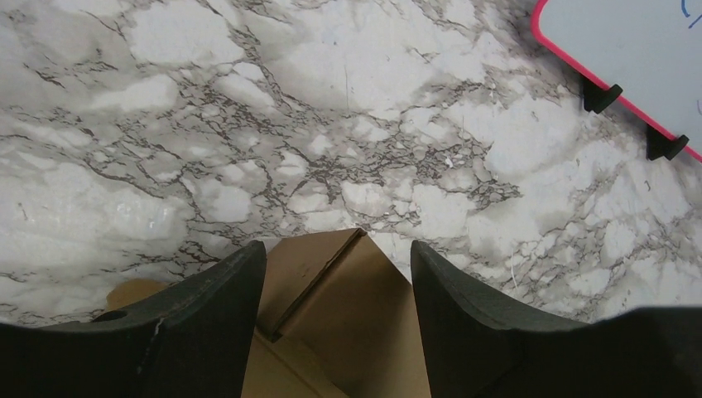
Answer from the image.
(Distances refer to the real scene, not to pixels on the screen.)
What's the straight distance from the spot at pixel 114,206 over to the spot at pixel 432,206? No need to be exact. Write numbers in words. Twenty centimetres
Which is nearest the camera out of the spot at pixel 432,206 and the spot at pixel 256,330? The spot at pixel 256,330
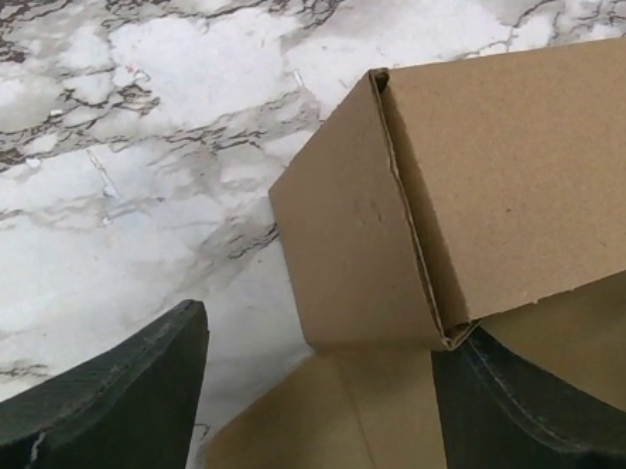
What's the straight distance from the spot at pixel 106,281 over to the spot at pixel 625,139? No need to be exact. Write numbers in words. Fourteen centimetres
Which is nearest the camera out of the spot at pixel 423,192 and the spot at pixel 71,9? The spot at pixel 423,192
